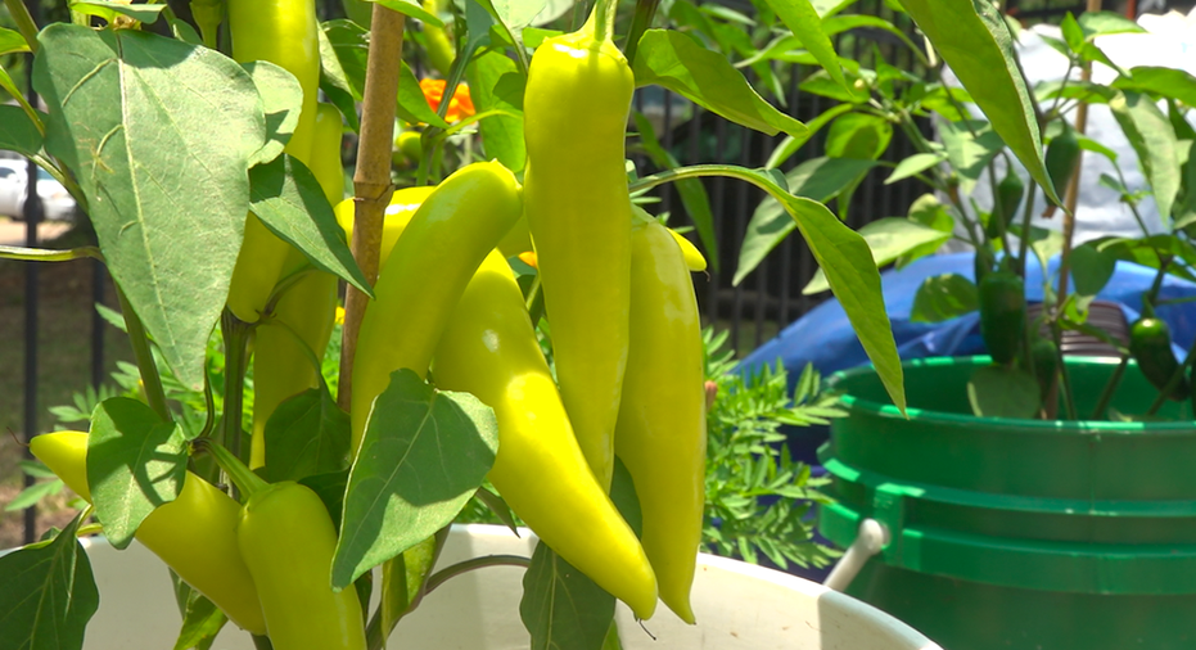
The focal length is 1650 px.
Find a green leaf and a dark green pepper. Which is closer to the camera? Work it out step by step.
Green leaf: pixel (157, 170), depth ≈ 55.8 cm
Dark green pepper: pixel (1002, 314), depth ≈ 121.3 cm
Comparison: 55.8 < 121.3
Closer: green leaf
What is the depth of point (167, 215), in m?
0.552
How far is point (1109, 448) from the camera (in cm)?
106.9
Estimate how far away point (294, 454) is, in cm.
69.7
